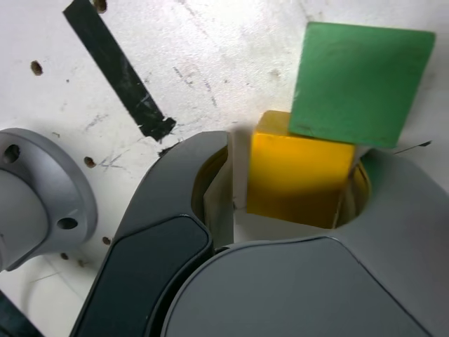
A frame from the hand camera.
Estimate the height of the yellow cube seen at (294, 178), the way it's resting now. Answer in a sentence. As it sits, the yellow cube seen at (294, 178) is 4.2 cm tall.
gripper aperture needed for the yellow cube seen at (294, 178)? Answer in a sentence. The width across the yellow cube seen at (294, 178) works out to 3.7 cm.
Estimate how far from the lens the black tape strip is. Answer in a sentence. Measured from the camera, the black tape strip is 14.8 cm away.
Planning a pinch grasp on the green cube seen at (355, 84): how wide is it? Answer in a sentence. The breadth of the green cube seen at (355, 84) is about 3.7 cm.
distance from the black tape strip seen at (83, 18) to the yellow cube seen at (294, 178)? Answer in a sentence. The yellow cube seen at (294, 178) lies at a distance from the black tape strip seen at (83, 18) of about 14.1 cm.
